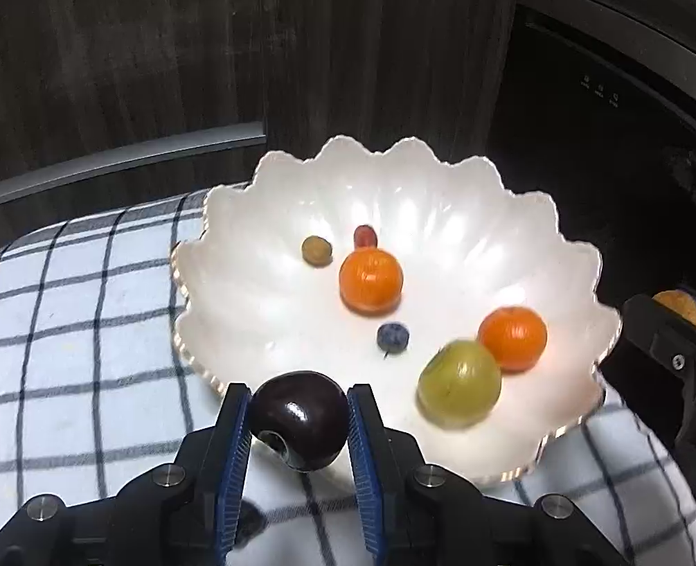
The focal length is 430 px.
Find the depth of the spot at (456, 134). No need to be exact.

~76 centimetres

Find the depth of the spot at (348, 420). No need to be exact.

~11 centimetres

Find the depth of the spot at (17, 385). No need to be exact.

~23 centimetres

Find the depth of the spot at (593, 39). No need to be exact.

~44 centimetres

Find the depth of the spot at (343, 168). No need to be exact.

~35 centimetres

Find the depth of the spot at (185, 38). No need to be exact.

~47 centimetres

